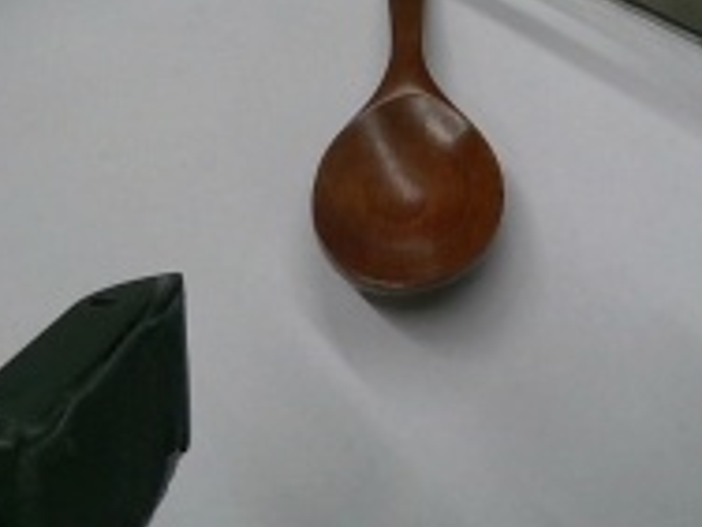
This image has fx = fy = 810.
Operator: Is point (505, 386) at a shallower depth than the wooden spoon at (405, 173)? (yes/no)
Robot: yes
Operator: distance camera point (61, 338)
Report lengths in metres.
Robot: 0.079 metres
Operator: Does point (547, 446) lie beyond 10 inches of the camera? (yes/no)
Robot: no
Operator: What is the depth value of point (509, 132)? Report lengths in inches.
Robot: 7.9 inches
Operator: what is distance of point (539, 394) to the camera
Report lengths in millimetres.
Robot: 151 millimetres
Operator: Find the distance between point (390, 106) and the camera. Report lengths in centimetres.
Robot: 18.9 centimetres
